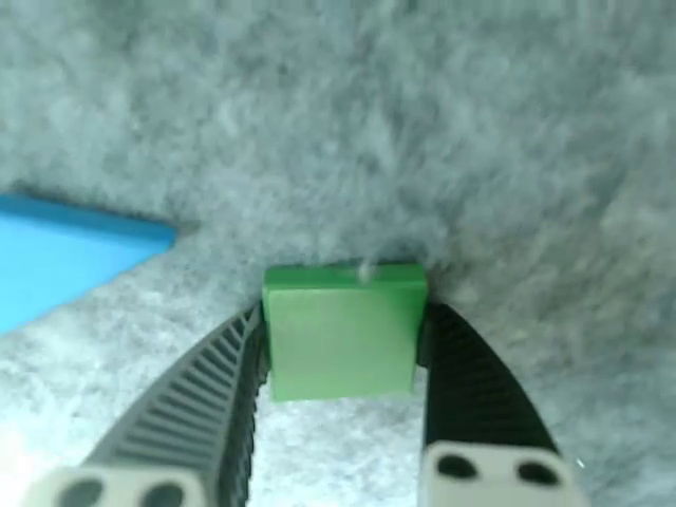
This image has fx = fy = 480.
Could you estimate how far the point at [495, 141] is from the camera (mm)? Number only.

93

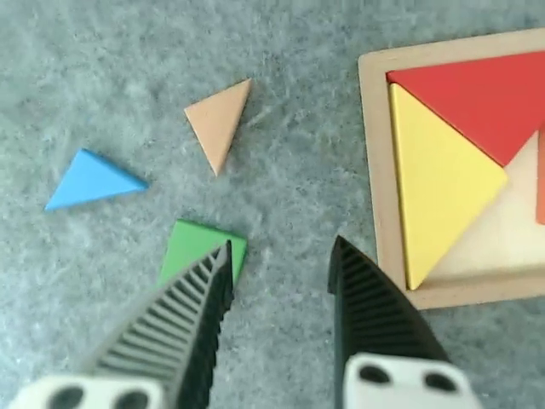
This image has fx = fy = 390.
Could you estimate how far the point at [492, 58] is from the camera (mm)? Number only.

166

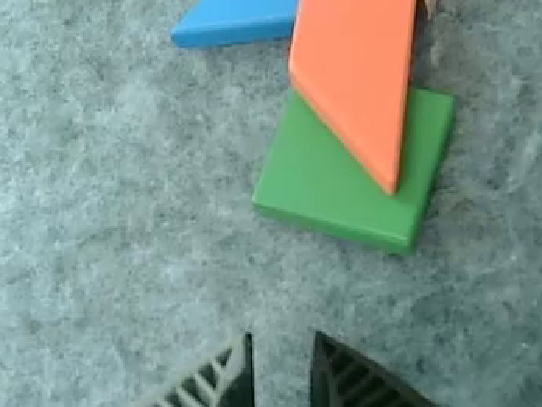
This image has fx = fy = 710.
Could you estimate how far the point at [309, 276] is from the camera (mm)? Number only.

141

